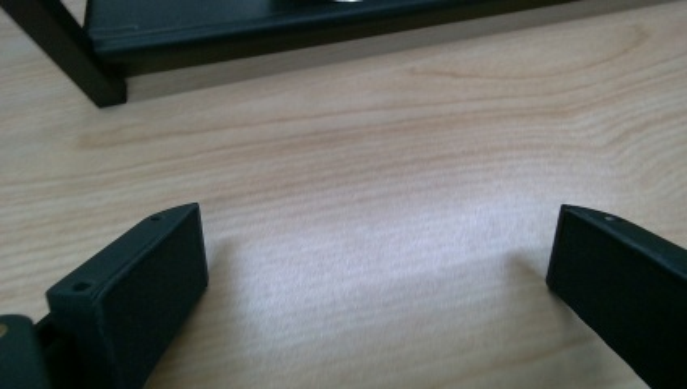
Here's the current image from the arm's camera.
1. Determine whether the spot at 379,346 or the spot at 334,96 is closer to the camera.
The spot at 379,346.
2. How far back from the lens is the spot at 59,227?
Approximately 10.3 centimeters.
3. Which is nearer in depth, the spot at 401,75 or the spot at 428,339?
The spot at 428,339, by the look of it.
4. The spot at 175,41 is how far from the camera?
The camera is 11.6 centimeters from the spot at 175,41.
